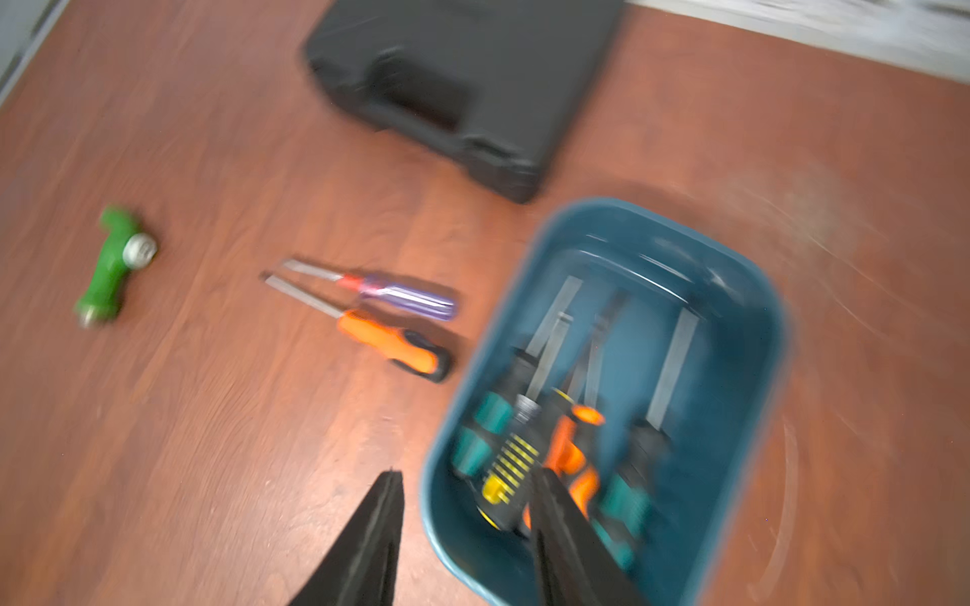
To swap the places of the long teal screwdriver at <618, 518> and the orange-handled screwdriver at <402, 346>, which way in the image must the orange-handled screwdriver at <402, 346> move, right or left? right
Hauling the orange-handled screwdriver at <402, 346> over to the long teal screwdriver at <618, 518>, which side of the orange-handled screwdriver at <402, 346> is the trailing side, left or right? left
